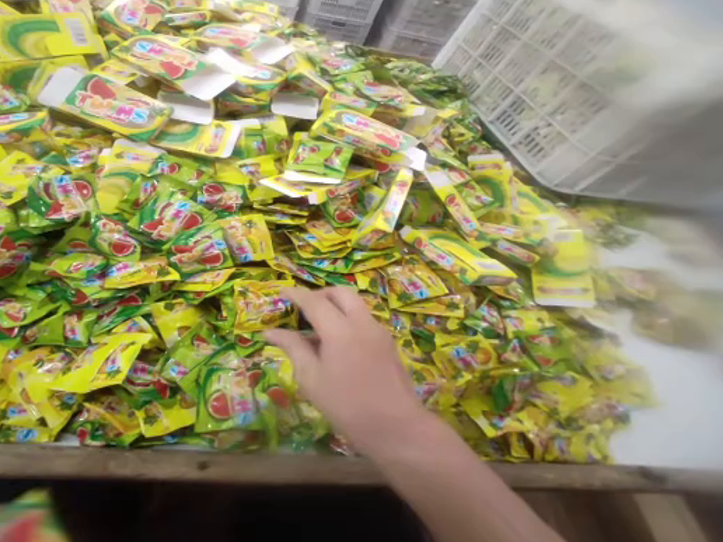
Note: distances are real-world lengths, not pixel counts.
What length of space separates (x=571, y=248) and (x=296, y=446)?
1.333 feet

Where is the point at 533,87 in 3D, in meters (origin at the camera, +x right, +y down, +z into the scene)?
(0.311, -0.448, 0.785)

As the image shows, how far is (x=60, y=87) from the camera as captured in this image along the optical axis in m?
0.34

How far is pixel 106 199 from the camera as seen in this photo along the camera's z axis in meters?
0.38

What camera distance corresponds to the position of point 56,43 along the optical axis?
1.140ft

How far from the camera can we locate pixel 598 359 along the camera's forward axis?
23.95 inches

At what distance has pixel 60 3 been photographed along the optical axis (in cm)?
39.4

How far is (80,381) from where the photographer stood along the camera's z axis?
33.8 cm

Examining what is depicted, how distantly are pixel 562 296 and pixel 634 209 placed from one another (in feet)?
1.51

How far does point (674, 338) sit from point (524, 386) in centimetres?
34.5

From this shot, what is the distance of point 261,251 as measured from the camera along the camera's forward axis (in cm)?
43.1

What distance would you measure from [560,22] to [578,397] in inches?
29.62

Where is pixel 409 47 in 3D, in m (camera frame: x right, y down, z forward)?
(0.328, -1.929, 2.578)

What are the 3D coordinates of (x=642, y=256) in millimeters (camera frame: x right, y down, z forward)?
(444, -49, 825)

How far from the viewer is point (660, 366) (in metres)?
0.65

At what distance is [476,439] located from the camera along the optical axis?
1.573 ft
